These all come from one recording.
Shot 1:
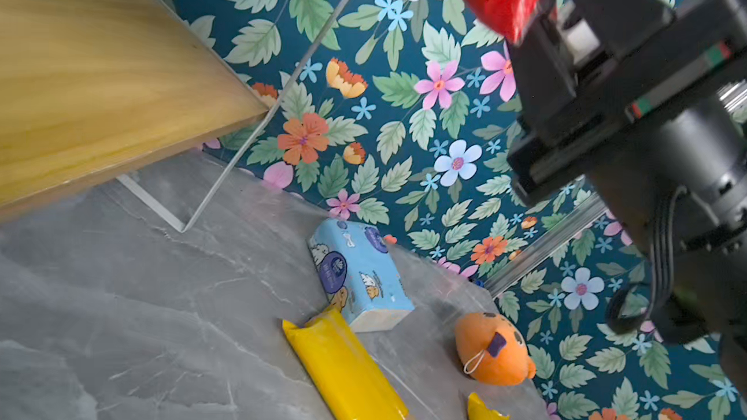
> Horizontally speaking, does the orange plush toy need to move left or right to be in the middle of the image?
left
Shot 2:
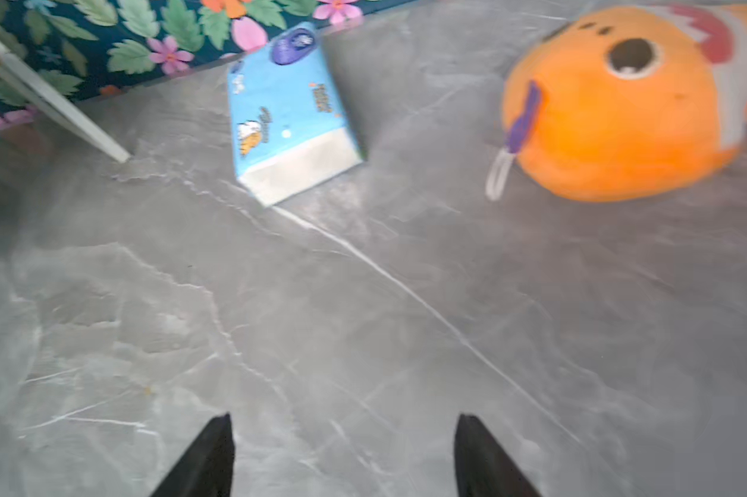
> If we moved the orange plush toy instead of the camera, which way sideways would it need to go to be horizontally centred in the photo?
left
